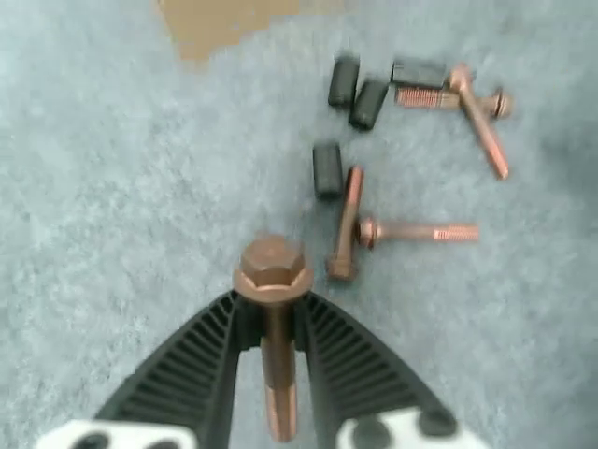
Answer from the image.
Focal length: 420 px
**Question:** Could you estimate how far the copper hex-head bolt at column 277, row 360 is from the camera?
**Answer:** about 134mm

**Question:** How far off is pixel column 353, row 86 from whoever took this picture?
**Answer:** about 282mm

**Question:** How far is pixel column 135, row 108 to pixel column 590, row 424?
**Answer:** about 345mm

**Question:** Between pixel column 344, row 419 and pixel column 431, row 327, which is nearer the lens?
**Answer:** pixel column 344, row 419

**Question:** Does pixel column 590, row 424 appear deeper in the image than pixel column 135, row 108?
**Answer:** no

